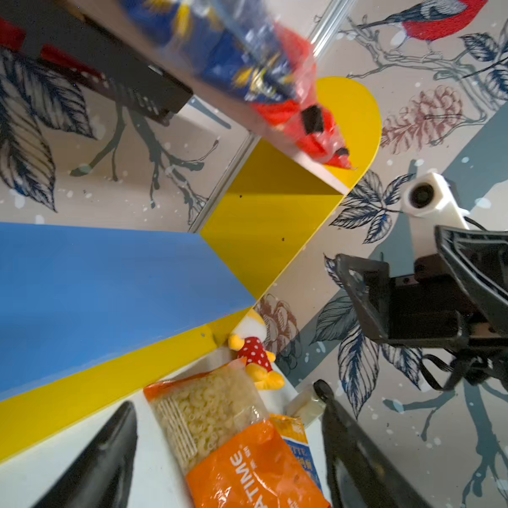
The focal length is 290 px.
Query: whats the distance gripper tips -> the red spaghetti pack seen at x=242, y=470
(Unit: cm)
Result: About 36.5cm
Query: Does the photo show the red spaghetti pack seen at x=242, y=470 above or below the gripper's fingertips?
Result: Below
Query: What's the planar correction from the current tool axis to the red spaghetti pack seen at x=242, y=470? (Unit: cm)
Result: Right: 2.2cm; down: 33.0cm
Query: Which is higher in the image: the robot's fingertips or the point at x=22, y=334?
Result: The point at x=22, y=334
